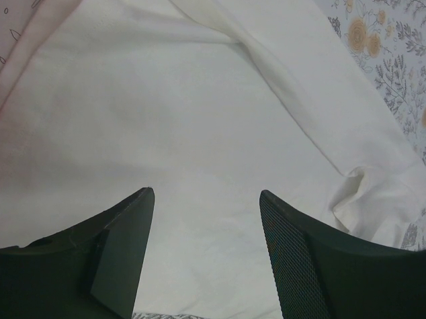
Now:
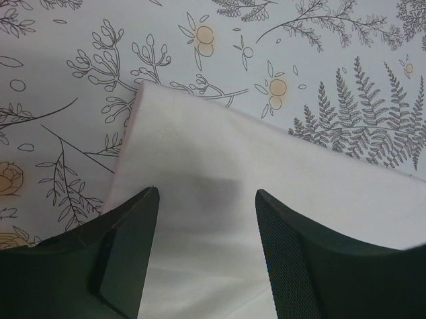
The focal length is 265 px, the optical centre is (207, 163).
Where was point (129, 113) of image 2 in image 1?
out of view
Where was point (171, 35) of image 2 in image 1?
out of view
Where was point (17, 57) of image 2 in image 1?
out of view
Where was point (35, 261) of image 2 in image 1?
on the gripper
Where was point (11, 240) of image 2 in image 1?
out of view
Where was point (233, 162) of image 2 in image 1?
out of view
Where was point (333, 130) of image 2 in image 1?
out of view
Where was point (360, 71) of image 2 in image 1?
out of view
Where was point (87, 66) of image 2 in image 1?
out of view
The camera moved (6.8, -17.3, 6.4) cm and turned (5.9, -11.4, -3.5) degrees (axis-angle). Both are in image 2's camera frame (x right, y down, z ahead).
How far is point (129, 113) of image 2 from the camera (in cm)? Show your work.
Same point in image 1: out of view, so can't triangulate
Depth by eye: about 14.5 cm
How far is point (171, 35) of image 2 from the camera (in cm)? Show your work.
Same point in image 1: out of view, so can't triangulate
Depth by eye: about 14.8 cm
